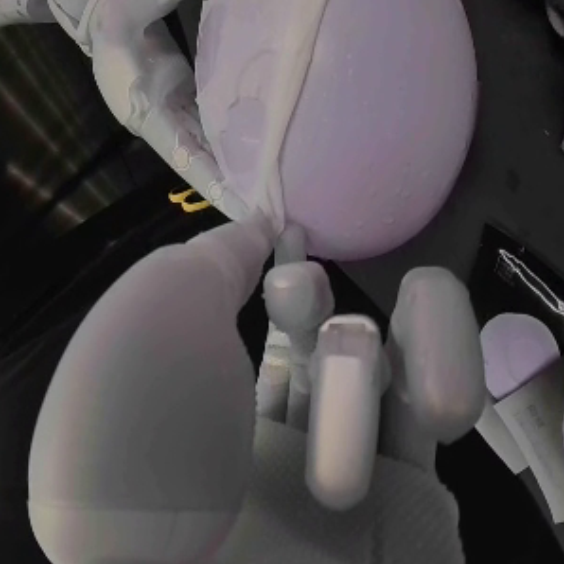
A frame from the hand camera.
Estimate the camera's range to pixel (468, 262).
A. 11.1 centimetres
B. 7.2 centimetres
C. 17.1 centimetres
C
Given 200 centimetres, is pixel (101, 279) nearer the camera than that?
A. No
B. Yes
B
Tell me how far into the scene pixel (8, 379) sits, measured from the camera.
A. 157.0 centimetres
B. 71.4 centimetres
B
Is pixel (466, 237) further back in the scene than pixel (46, 326)?
A. Yes
B. No
B
Say the depth of pixel (447, 245).
A. 18.2 centimetres
B. 34.2 centimetres
C. 9.7 centimetres
A
Let me know the depth of pixel (190, 89).
A. 10.0 centimetres
B. 5.8 centimetres
C. 17.1 centimetres
D. 29.5 centimetres
C
